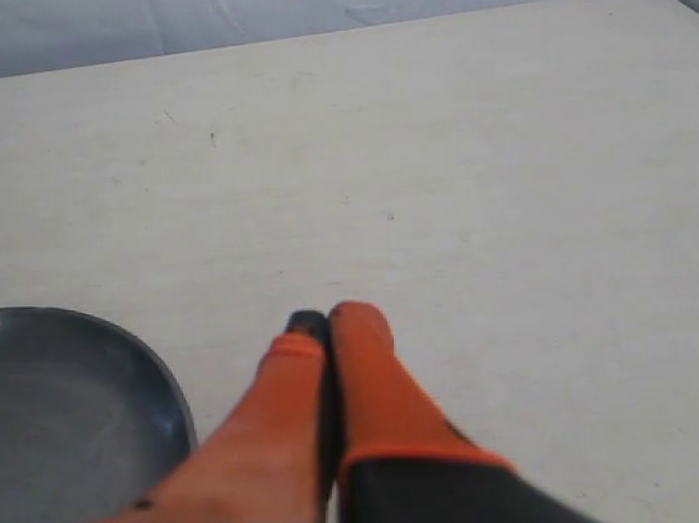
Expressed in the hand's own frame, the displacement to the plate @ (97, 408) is 11.2 centimetres to the left, 15.0 centimetres down and 17.2 centimetres forward.
